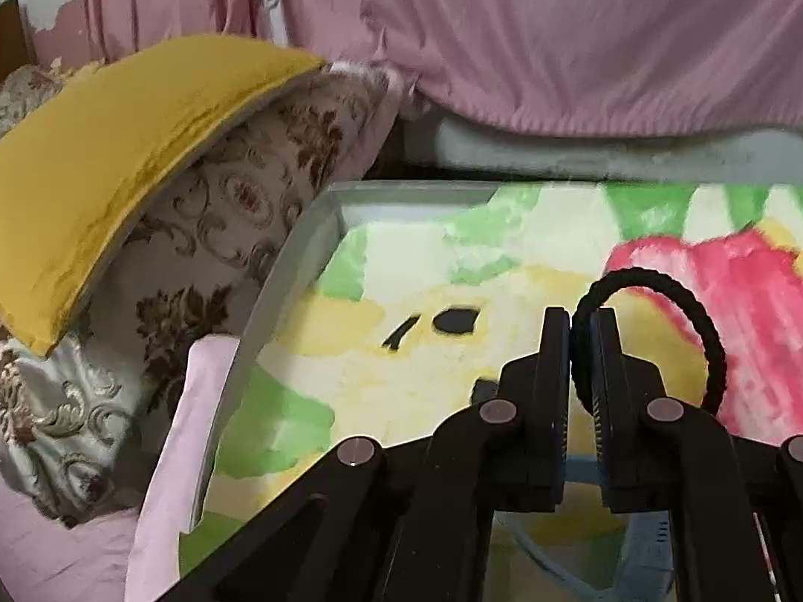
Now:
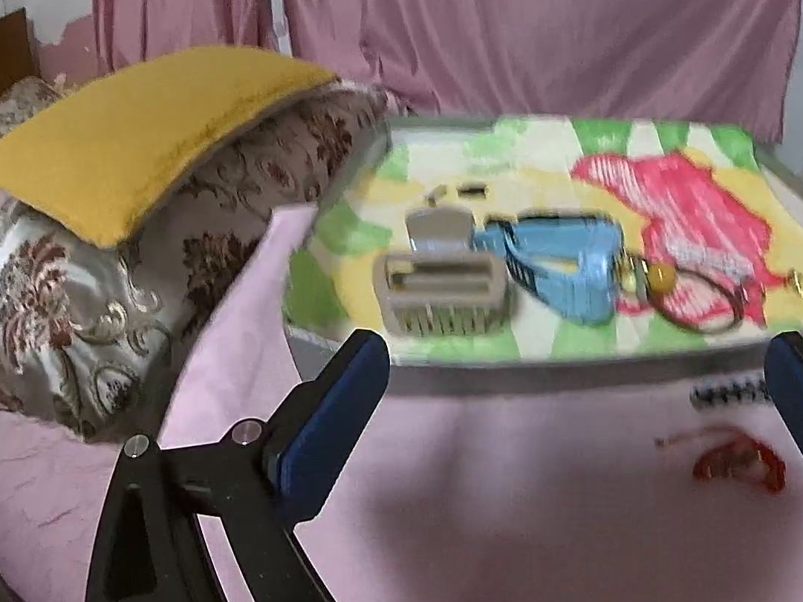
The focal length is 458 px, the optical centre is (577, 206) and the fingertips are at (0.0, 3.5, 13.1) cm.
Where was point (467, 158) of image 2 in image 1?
[451, 249]
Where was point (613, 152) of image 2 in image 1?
[664, 234]
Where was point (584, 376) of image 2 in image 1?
out of view
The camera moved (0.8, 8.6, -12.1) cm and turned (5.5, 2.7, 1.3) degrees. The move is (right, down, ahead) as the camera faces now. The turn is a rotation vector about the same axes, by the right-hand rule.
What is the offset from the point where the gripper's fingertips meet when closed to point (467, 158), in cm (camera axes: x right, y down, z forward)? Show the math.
Match in image 1: (451, 249)
Lens distortion: small
Corrected for the turn = (451, 249) rotated by (-5.5, -2.7, -1.3) degrees = (427, 298)
Parallax in y = 298 − 158 = 140 px
Pixels from centre = 298 − 206 = 92 px
Depth = (focal length × move down − pixels from centre × move ahead) ÷ parallax = (458 × 8.6 − 92 × (-12.1)) ÷ 140 = (3938.8 − (-1113.2)) ÷ 140 = 5052 ÷ 140 = 36.1 cm
Right of the camera ≈ -8.9 cm
Down from the camera ≈ -3.8 cm
From the fingertips = (right, down, depth) − fingertips = (-8.9, -3.8, 36.1) − (0.0, 3.5, 13.1) = (-8.9, -7.3, 23.0) cm
Would closing now pinch that exact spot? no
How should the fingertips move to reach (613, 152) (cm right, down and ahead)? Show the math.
Match in image 1: (664, 234)
Lens distortion: small
Corrected for the turn = (664, 234) rotated by (-5.5, -2.7, -1.3) degrees = (644, 276)
Parallax in y = 276 − 152 = 124 px
Pixels from centre = 276 − 206 = 70 px
Depth = (focal length × move down − pixels from centre × move ahead) ÷ parallax = (458 × 8.6 − 70 × (-12.1)) ÷ 124 = (3938.8 − (-847)) ÷ 124 = 4785.8 ÷ 124 = 38.6 cm
Right of the camera = (x − centre x) × depth ÷ focal length = (613 − 577) × 38.6 ÷ 458 = 3.0 cm
Down from the camera = (y − centre y) × depth ÷ focal length = (152 − 206) × 38.6 ÷ 458 = -4.6 cm
From the fingertips = (right, down, depth) − fingertips = (3.0, -4.6, 38.6) − (0.0, 3.5, 13.1) = (3.0, -8.1, 25.5) cm
Would closing now pinch that exact spot? no
